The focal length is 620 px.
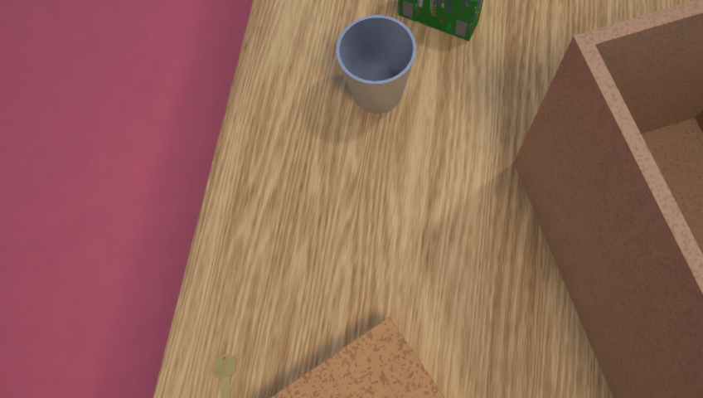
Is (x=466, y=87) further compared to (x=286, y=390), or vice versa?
(x=466, y=87)

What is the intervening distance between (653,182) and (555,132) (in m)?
0.13

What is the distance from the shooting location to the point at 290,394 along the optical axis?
1.713 feet

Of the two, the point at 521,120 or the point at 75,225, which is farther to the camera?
the point at 75,225

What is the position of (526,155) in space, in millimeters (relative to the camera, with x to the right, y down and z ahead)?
(164, -41, 582)

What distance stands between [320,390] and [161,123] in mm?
994

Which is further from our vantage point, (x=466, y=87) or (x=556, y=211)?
(x=466, y=87)

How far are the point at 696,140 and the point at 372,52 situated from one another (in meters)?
0.34

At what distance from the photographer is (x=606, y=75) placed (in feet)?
1.34

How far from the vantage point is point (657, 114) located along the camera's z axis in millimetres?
588

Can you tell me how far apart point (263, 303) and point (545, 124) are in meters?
0.30

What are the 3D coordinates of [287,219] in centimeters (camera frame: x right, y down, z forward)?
(-6.4, 2.0, 62.2)

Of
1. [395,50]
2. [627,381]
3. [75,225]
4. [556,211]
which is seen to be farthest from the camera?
[75,225]

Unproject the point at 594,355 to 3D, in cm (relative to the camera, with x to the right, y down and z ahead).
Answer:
(22.0, 14.1, 56.1)

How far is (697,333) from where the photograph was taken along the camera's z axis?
37.7 centimetres

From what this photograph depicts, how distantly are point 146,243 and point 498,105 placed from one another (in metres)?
0.88

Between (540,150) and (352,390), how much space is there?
26.2 cm

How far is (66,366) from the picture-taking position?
1.21m

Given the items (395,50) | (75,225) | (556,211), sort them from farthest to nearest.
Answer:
(75,225), (395,50), (556,211)

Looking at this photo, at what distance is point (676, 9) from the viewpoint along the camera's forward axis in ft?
1.39

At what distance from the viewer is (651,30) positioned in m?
0.42

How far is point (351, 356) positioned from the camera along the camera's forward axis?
53.0 cm

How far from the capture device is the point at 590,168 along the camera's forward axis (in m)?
0.46
